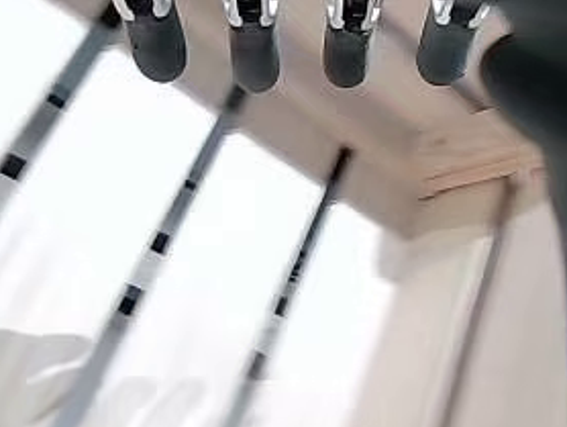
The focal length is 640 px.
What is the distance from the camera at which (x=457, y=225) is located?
0.38 metres

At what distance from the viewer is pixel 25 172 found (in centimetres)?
28.9

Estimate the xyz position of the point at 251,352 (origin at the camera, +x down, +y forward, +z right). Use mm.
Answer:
(72, 326, -16)

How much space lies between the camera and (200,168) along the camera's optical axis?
0.33m

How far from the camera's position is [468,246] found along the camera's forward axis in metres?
0.37

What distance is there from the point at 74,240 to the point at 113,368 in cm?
6.0

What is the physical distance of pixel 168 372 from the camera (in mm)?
300

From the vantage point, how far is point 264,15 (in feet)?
0.54

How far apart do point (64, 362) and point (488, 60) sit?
253mm

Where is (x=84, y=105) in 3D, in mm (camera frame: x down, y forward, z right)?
(-51, 308, -95)

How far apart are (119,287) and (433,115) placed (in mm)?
197

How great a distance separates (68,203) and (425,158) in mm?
208

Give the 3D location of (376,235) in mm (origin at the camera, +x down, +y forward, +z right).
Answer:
(14, 383, 56)

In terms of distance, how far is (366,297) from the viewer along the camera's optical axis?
1.215ft

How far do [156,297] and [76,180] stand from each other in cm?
6.5

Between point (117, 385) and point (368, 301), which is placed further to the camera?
point (368, 301)

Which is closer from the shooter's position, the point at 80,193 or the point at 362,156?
the point at 80,193

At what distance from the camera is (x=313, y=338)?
1.137 ft

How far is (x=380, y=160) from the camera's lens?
0.39 metres

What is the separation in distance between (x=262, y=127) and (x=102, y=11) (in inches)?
3.94
